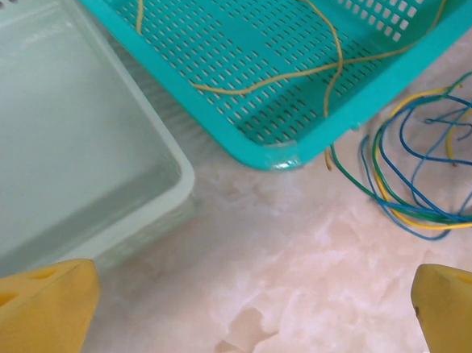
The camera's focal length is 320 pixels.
I can touch the teal basket @ <219, 28> with my fingertips by moving 1.5 in left, 2.0 in up and 12.0 in forward.
From the look of it, the white basket @ <98, 177> is 10.7 in from the camera.
Aligning the TCP with the white basket @ <98, 177> requires a shift to the left.
